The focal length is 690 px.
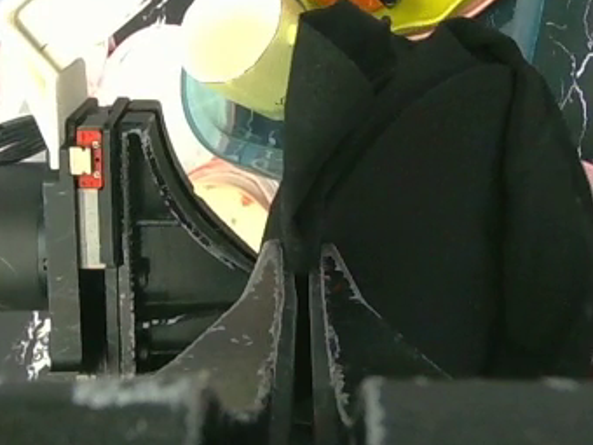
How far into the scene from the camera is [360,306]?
0.344ft

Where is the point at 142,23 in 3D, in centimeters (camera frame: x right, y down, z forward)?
(-15.0, -19.4, 65.4)

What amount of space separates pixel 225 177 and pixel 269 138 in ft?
0.15

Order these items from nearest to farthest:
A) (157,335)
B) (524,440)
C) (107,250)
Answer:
(524,440) < (107,250) < (157,335)

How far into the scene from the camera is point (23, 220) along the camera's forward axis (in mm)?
238

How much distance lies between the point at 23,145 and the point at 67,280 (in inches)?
2.07

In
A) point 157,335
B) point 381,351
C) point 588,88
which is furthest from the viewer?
point 588,88

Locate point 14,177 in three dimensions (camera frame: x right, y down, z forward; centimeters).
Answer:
(-9.9, -1.6, 24.1)

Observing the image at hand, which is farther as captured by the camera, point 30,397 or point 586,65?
point 586,65

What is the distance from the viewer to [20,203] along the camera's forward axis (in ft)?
0.78

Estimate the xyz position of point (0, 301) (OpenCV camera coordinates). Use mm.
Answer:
(-105, 28, 247)

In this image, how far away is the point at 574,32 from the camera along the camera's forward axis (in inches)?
17.52

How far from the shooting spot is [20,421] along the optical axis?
3.4 centimetres

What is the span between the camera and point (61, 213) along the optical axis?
0.757 ft

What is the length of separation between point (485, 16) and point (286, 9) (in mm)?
149

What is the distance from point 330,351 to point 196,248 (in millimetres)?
177

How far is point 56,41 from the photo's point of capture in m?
0.22

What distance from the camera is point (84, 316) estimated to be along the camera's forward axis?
24.2 centimetres

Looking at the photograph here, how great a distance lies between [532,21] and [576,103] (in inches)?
3.39

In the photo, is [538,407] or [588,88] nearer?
[538,407]

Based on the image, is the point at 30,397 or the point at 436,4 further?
the point at 436,4

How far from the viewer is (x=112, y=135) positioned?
22.7 centimetres

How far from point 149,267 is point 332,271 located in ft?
0.49
